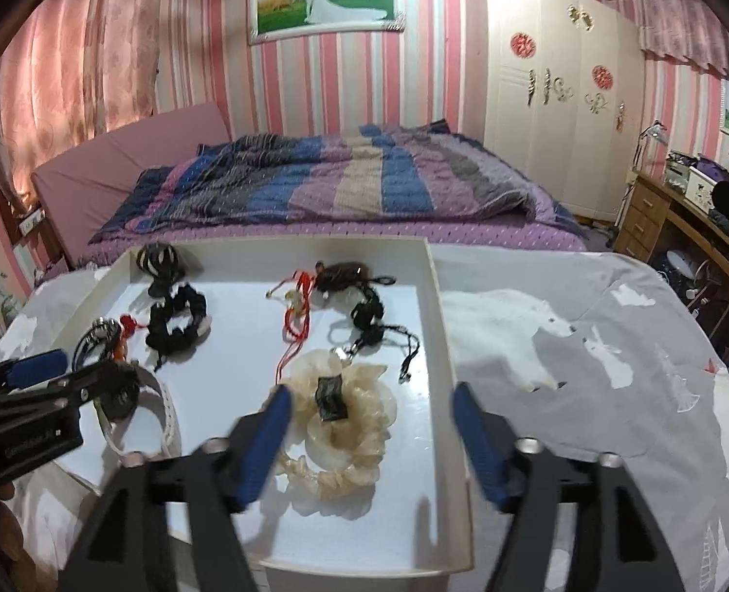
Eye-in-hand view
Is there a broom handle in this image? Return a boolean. false
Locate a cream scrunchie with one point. (343, 416)
